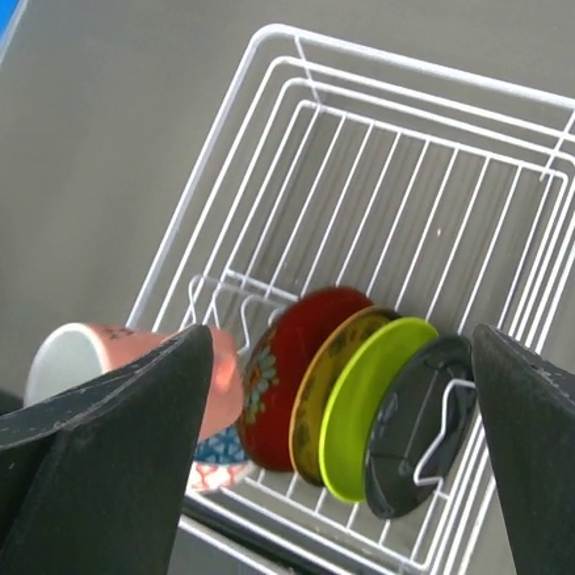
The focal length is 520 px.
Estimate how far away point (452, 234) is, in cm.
49.3
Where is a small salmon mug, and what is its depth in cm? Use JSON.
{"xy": [79, 352], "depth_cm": 22.7}
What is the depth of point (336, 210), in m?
0.517
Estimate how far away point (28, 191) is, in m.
0.596
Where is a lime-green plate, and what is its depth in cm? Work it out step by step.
Pixel: (368, 377)
Opposite edges: (328, 488), (404, 318)
Size in pixels = sqrt((404 - 328)^2 + (488 - 318)^2) = 186 px
Real size ≈ 13.5 cm
Distance = focal length * real size / size in pixels = 520 * 13.5 / 186 = 37.7 cm
